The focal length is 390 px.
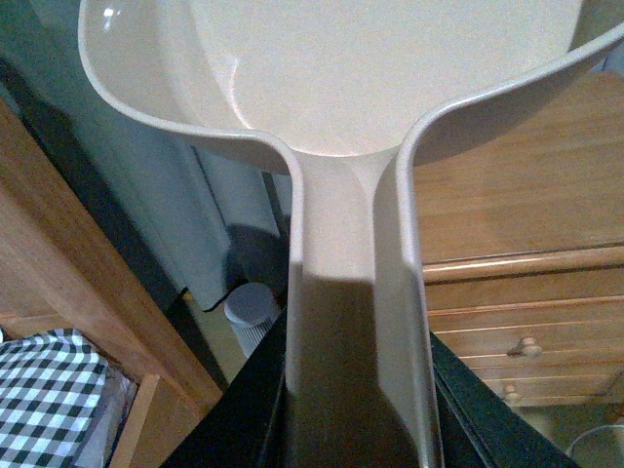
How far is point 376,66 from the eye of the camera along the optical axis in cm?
17.1

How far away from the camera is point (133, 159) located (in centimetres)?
72.1

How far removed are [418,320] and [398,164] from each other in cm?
3.4

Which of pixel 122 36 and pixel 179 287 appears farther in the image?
pixel 179 287

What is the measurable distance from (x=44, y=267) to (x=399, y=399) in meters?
0.404

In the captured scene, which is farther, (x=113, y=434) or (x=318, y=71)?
(x=113, y=434)

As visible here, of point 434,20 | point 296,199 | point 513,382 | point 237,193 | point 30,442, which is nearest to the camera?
point 296,199

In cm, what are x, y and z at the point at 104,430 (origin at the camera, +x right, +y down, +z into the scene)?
(-22.5, 20.8, 42.0)

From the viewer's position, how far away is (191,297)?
109.9 cm

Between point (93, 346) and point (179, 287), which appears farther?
point (179, 287)

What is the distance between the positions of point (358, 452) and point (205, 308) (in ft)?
3.279

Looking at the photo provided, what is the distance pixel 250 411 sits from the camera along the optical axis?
0.215 ft

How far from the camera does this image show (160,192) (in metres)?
0.781

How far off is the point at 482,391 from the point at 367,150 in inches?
4.48

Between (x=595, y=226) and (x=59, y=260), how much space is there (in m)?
0.541

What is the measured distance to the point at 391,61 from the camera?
16.9 centimetres

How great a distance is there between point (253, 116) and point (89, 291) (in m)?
0.309

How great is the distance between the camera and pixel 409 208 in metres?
0.082

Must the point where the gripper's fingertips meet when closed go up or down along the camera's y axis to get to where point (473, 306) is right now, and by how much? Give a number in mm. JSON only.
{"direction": "down", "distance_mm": 61}

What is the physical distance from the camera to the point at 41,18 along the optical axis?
0.574m

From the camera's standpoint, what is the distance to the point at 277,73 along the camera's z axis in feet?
0.605

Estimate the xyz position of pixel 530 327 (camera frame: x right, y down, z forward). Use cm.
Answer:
(28.2, 11.3, 49.5)

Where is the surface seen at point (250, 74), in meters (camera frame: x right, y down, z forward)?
(-0.030, -0.080, 0.188)

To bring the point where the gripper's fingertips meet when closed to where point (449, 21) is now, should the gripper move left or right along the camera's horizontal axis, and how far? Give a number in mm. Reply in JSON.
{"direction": "right", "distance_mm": 49}

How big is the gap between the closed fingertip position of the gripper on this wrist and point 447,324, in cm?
43.8

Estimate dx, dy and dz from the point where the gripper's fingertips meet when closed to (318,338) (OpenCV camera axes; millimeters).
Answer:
(-7, -1, -20)

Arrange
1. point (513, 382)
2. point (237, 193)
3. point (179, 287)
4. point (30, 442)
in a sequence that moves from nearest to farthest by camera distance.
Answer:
point (30, 442) < point (513, 382) < point (237, 193) < point (179, 287)
